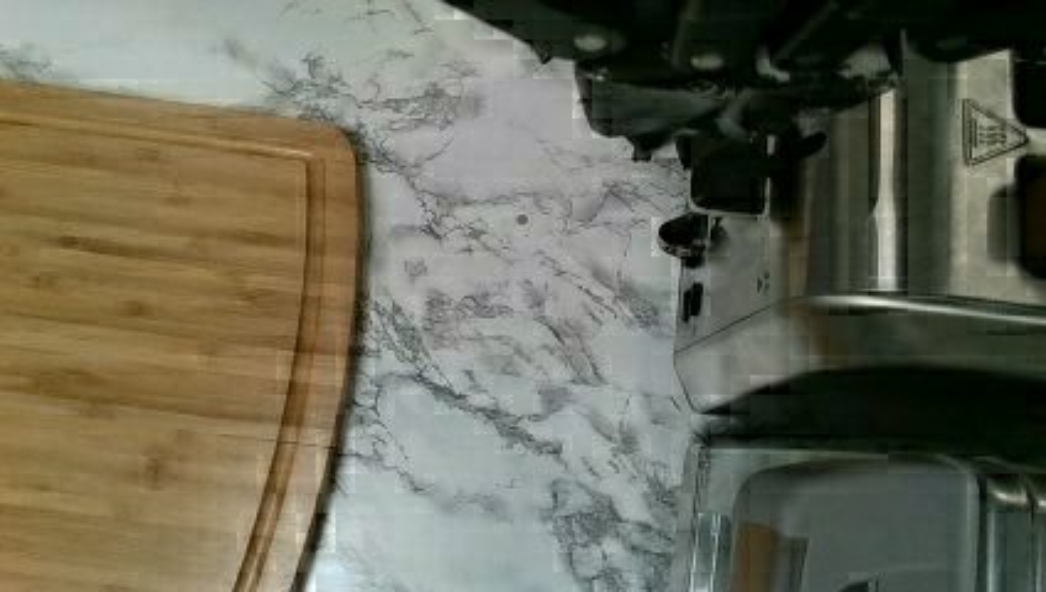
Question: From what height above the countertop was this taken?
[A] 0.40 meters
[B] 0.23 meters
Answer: [A]

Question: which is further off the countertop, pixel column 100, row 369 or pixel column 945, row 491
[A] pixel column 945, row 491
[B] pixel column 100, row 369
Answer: [A]

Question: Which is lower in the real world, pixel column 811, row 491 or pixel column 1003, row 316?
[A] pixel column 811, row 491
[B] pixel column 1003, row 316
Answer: [B]

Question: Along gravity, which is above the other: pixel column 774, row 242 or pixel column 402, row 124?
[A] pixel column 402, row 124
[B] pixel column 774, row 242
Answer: [B]

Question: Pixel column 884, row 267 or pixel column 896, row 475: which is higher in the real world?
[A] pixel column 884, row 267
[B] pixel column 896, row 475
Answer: [B]

